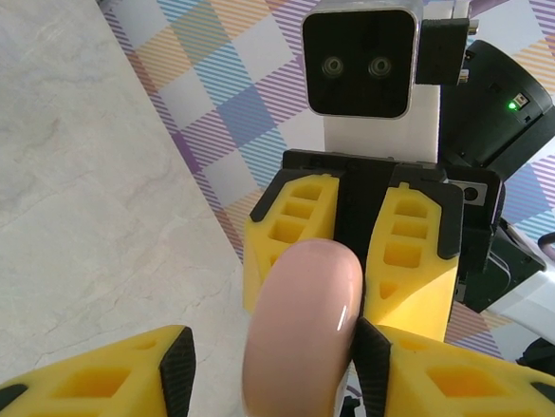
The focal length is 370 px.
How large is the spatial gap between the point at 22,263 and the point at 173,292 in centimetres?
19.3

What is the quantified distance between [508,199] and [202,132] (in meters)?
0.565

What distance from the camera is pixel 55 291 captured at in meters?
0.334

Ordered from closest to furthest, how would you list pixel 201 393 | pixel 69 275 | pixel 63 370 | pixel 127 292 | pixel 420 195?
pixel 63 370
pixel 420 195
pixel 69 275
pixel 127 292
pixel 201 393

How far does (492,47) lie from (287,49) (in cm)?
51.5

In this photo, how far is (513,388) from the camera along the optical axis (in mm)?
60

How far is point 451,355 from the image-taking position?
7.0 cm

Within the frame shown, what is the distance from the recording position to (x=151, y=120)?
2.054 ft

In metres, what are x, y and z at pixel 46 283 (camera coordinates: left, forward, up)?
(0.207, 0.330, -0.067)

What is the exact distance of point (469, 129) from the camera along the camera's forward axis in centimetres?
20.4

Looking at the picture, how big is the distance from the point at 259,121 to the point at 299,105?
0.264 ft

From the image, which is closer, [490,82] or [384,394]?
[384,394]

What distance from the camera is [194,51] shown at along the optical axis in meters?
0.697

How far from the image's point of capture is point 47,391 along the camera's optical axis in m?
0.060

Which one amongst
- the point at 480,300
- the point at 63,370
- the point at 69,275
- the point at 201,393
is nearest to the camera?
the point at 63,370

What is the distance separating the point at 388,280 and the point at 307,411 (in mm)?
43

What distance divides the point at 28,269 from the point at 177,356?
31.2 centimetres

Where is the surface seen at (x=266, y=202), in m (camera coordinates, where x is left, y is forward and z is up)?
(0.004, 0.138, 0.002)

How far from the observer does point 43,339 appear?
305mm

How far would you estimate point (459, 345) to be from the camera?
0.727 meters

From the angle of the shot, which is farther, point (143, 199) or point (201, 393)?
point (143, 199)

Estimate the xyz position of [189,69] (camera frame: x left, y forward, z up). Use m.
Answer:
(0.169, 0.707, 0.265)

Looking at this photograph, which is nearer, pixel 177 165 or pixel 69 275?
pixel 69 275
